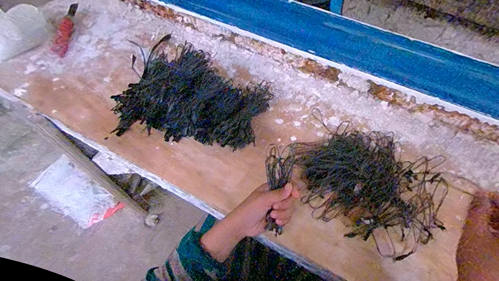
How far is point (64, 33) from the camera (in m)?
0.65
